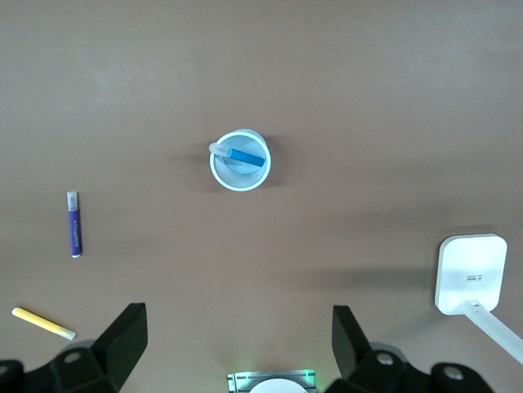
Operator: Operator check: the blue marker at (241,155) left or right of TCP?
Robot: left
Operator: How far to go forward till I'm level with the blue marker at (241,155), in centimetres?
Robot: ~35 centimetres
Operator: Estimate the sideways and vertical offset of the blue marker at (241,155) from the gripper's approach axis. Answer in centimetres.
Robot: left: 2 centimetres and up: 9 centimetres
